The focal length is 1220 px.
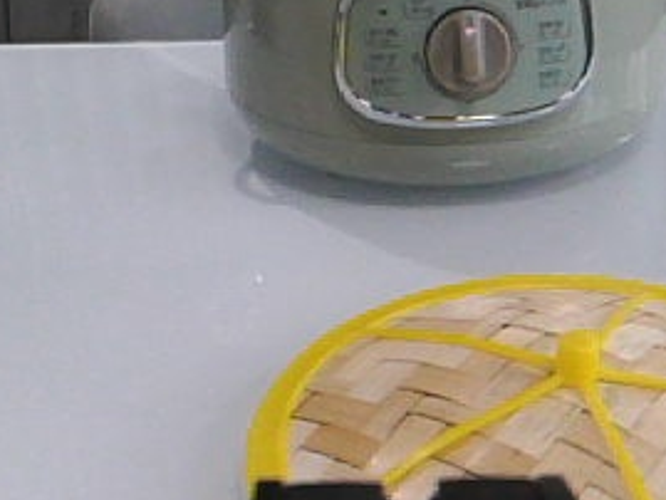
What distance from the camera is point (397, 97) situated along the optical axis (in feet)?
1.872

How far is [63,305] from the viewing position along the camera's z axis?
0.543 m

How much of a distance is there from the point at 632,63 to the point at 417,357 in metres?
0.245

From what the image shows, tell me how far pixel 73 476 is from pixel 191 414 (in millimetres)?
51

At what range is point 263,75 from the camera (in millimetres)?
616

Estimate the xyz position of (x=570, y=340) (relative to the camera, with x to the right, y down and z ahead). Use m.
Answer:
(0.078, 0.030, 0.396)

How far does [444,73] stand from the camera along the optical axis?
0.558 meters

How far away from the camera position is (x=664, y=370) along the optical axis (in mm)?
404

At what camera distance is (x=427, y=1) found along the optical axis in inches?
21.71

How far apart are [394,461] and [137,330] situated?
0.177 metres

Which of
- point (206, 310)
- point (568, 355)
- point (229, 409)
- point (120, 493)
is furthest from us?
point (206, 310)

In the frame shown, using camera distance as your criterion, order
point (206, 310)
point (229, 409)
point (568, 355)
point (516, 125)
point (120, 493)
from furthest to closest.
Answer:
point (516, 125)
point (206, 310)
point (229, 409)
point (120, 493)
point (568, 355)

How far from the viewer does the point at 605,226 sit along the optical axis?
0.586 metres

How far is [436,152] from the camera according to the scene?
0.585 m

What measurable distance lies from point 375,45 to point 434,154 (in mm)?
61

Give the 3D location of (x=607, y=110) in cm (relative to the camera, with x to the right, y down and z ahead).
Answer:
(13.6, -6.9, 59.8)

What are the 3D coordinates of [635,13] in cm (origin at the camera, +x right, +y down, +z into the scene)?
(14.8, -11.6, 59.0)

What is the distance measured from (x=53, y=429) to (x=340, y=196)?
0.225 meters

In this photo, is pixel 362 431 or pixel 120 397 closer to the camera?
pixel 362 431

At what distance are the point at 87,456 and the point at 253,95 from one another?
24.7cm

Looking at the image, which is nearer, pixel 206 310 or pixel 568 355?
pixel 568 355

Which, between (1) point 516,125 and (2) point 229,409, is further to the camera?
(1) point 516,125

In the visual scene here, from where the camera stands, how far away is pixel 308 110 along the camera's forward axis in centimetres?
60.0
